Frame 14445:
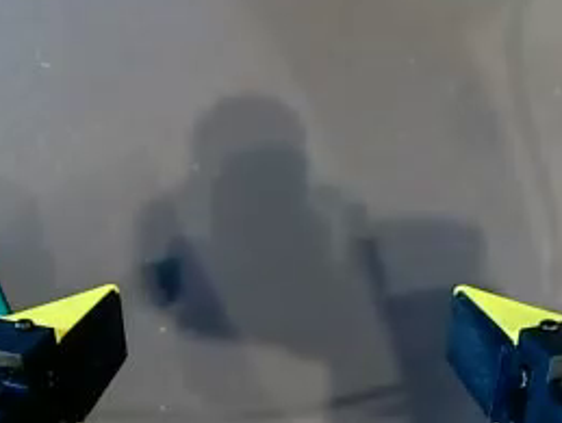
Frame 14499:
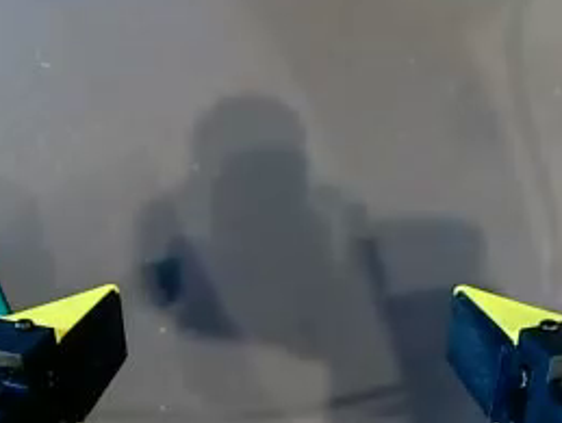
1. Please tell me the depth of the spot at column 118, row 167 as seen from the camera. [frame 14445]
10.9 inches
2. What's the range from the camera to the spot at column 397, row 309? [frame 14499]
11.4 inches
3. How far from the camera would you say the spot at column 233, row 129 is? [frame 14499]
10.9 inches
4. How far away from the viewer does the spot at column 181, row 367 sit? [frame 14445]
11.2 inches
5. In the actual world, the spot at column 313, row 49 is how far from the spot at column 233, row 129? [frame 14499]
2.8 inches
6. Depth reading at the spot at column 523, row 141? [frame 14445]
11.2 inches
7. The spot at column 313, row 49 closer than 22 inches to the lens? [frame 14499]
yes
